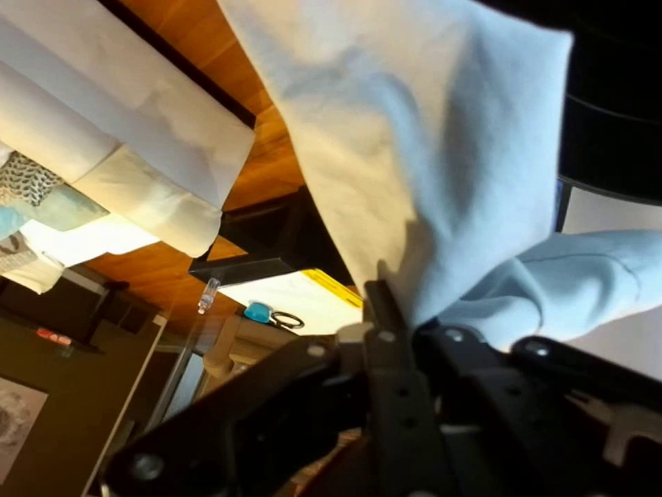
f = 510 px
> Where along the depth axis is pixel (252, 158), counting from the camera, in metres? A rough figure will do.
2.4 m
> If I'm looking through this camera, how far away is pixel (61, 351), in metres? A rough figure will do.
5.3 m
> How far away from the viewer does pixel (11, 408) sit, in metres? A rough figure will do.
4.9 m
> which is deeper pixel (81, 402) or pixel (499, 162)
pixel (81, 402)
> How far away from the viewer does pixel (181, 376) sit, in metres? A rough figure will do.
6.6 m
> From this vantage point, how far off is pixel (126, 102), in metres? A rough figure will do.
1.7 m
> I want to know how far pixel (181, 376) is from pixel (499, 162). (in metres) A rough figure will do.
7.0 m
